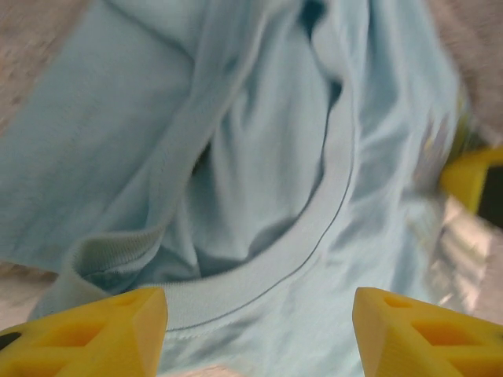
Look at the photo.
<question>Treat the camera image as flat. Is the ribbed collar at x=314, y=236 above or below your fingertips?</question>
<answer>Above.</answer>
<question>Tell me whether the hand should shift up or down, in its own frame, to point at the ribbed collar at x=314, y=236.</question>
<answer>Down.</answer>
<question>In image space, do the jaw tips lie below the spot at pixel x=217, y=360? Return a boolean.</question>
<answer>False.</answer>
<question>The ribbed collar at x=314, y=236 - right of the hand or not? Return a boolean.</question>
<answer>True</answer>
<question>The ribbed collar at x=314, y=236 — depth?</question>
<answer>0.180 m.</answer>
